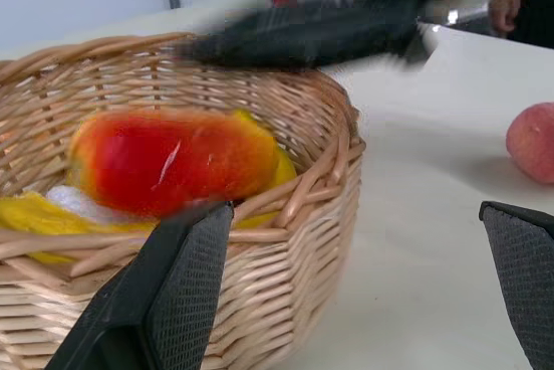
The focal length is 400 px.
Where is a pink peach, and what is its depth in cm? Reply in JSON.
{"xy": [548, 142], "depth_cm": 29.4}
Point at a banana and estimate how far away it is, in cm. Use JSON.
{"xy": [41, 214], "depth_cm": 17.9}
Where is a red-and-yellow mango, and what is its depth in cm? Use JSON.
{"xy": [171, 159], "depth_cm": 17.5}
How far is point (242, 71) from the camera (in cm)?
12.3
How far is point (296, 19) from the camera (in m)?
0.121
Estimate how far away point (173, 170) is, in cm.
17.5
